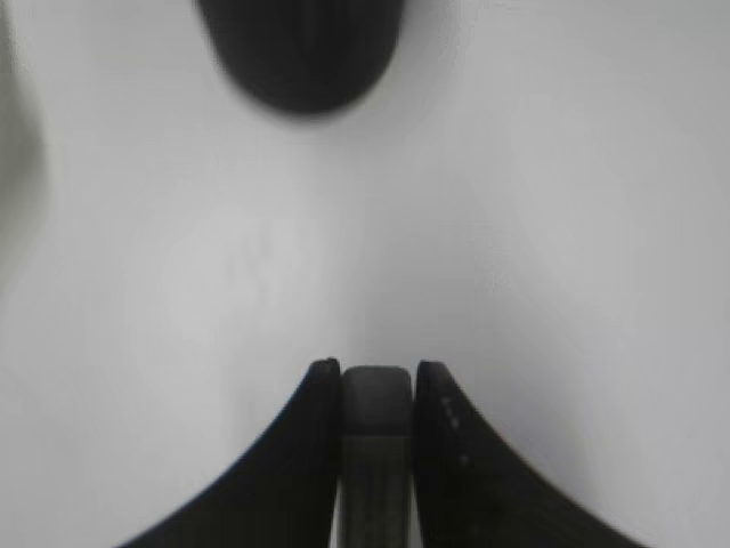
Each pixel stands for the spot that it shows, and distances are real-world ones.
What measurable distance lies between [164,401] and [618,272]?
0.596ft

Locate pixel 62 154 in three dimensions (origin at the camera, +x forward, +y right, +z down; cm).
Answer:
(21.8, -11.7, -3.8)

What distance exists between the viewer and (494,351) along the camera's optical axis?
0.715ft

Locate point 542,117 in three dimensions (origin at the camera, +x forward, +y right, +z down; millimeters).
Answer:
(227, 71, -55)

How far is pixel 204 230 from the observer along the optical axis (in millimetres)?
217

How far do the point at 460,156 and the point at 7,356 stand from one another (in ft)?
0.615

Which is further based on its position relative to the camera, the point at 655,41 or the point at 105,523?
the point at 655,41

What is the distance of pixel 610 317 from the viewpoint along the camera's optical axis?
22.1 centimetres

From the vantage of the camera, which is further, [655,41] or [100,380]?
[655,41]

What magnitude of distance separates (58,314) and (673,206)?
242 millimetres

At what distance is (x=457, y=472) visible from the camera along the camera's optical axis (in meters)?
0.078

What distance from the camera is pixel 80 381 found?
0.688 ft

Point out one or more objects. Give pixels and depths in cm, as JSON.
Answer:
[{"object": "grey eraser", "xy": [376, 417], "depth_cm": 10.8}]

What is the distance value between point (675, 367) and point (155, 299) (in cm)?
20.3

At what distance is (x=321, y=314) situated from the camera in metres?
0.216

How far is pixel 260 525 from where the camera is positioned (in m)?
0.064

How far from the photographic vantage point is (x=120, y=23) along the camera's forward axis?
0.222 meters

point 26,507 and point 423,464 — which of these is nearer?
point 423,464
